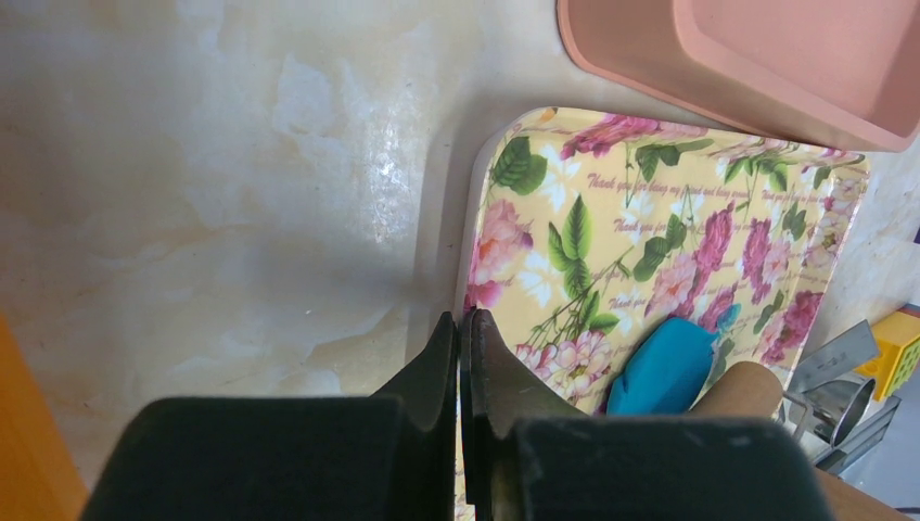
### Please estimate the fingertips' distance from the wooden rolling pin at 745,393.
About 18.8 cm

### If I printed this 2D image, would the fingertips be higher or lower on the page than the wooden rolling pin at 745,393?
Higher

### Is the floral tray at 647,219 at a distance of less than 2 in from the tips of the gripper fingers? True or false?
False

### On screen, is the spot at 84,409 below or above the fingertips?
Below

